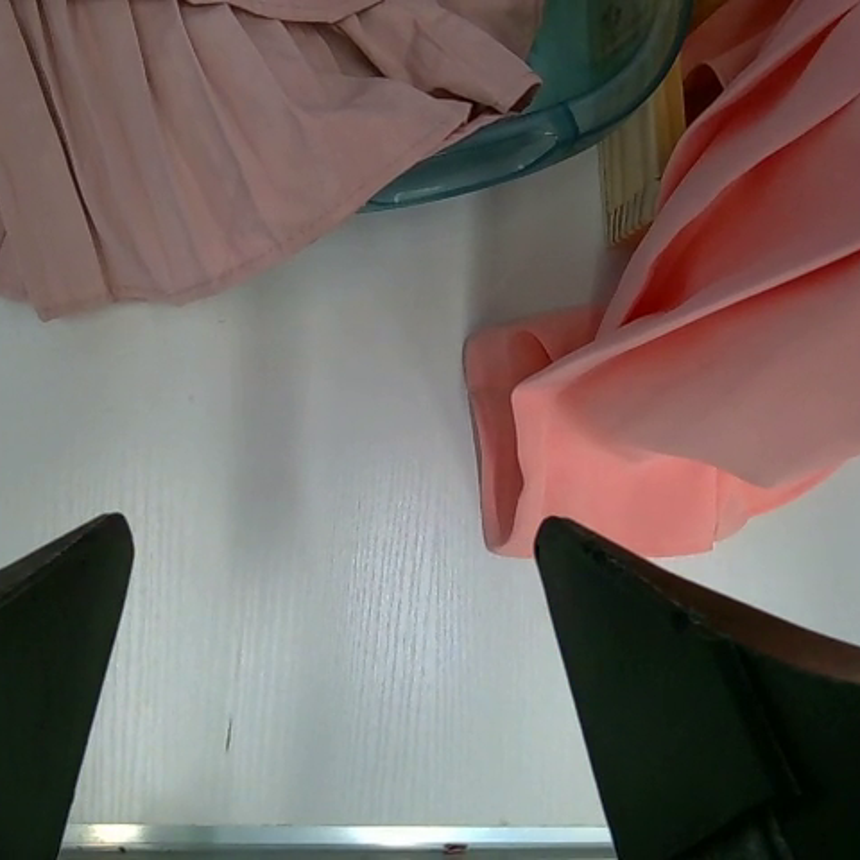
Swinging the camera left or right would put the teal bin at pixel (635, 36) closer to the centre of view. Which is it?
right
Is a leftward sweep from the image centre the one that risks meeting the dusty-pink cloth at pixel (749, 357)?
no
